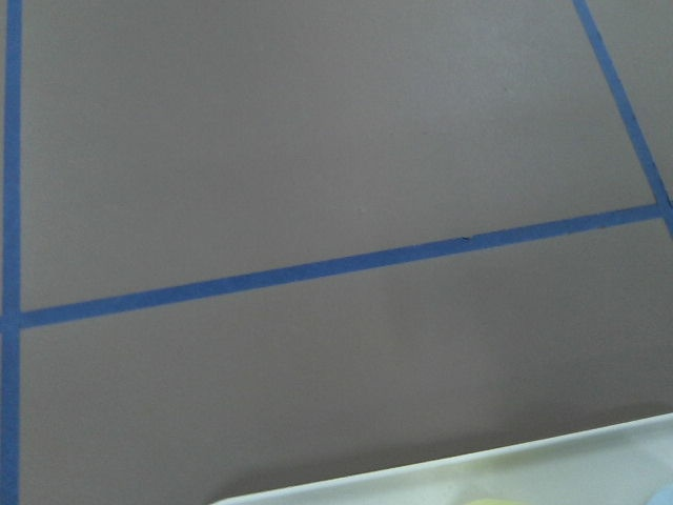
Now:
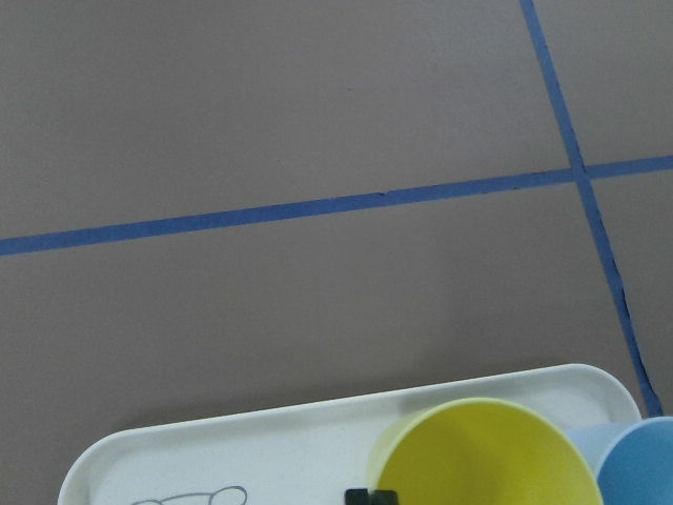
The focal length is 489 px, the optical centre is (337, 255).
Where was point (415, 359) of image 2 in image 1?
[515, 410]
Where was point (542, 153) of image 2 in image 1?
[625, 188]
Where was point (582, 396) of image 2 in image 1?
out of view
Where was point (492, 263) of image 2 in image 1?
[586, 306]
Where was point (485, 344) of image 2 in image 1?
[586, 392]
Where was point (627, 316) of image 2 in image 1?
out of view
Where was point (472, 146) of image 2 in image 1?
[554, 184]
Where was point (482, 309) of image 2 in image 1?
[579, 355]
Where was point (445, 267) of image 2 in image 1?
[537, 312]
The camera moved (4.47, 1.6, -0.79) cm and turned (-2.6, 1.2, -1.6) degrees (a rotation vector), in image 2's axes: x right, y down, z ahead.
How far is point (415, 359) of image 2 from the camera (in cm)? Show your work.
Match in image 1: (515, 410)
Lens distortion: small
Corrected for the turn = (515, 410) rotated by (2.6, -1.2, 1.6) degrees = (497, 390)
Disparity in x = 497 − 415 = 82 px
Pixels from centre = 497 − 337 = 160 px
Depth = (focal length × move right − pixels from centre × move ahead) ÷ disparity = (489 × 4.47 − 160 × (-0.79)) ÷ 82 = (2185.83 − (-126.4)) ÷ 82 = 2312.23 ÷ 82 = 28.2 cm
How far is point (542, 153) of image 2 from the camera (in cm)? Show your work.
Match in image 1: (625, 188)
Lens distortion: small
Corrected for the turn = (625, 188) rotated by (2.6, -1.2, 1.6) degrees = (615, 174)
Disparity in x = 615 − 542 = 73 px
Pixels from centre = 615 − 337 = 278 px
Depth = (focal length × move right − pixels from centre × move ahead) ÷ disparity = (489 × 4.47 − 278 × (-0.79)) ÷ 73 = (2185.83 − (-219.62)) ÷ 73 = 2405.45 ÷ 73 = 33.0 cm
